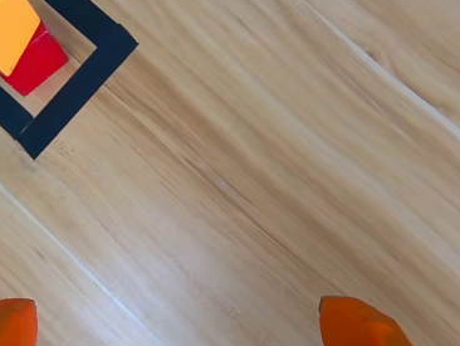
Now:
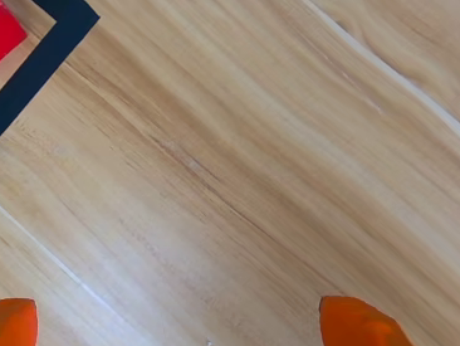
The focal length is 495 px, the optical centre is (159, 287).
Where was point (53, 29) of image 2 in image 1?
[93, 54]
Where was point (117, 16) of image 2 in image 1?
[155, 44]
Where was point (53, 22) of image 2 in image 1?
[94, 47]
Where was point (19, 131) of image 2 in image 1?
[58, 149]
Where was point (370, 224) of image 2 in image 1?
[395, 248]
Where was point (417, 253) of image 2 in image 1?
[442, 277]
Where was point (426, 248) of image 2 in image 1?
[451, 273]
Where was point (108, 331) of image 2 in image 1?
[137, 344]
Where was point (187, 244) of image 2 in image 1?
[216, 262]
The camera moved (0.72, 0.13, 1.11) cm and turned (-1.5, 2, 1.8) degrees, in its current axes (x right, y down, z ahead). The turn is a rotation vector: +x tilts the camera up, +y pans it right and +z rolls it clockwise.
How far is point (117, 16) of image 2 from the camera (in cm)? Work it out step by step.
In image 1: (155, 44)
Lens distortion: small
Corrected for the turn = (155, 44) rotated by (1.5, -2, -1.8) degrees = (130, 28)
Shift in x = 130 − 117 = 13 px
Pixels from centre = 130 − 159 = -29 px
Depth = (focal length × move right − pixels from centre × move ahead) / shift = (495 × 0.72 − (-29) × 1.11) / 13 = (356.4 − (-32.19)) / 13 = 388.59 / 13 = 29.9 cm
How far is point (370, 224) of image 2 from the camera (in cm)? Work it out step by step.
In image 1: (395, 248)
Lens distortion: small
Corrected for the turn = (395, 248) rotated by (1.5, -2, -1.8) degrees = (373, 229)
Shift in y = 229 − 224 = 5 px, too small to triangulate
Depth ≈ 29.1 cm
